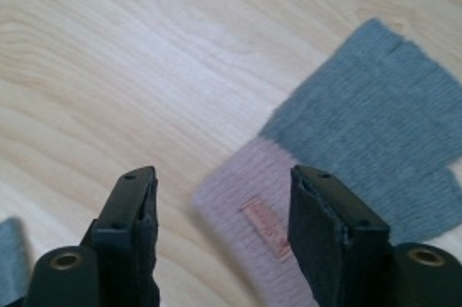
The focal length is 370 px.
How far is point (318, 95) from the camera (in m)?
0.20
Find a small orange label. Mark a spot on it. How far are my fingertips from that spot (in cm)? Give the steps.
Where the fingertips would meet: pixel (222, 191), depth ≈ 11.2 cm
Small orange label: pixel (260, 216), depth ≈ 17.5 cm
Forward = object depth - fingertip depth = 17.5 - 11.2 = 6.3 cm
Right of the fingertips ≈ 2.3 cm
Down from the fingertips ≈ 1.6 cm
Distance = √(forward² + right² + down²) = √(6.3² + 2.3² + 1.6²) = 6.9 cm
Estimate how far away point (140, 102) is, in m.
0.21
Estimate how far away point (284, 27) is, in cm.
21.9
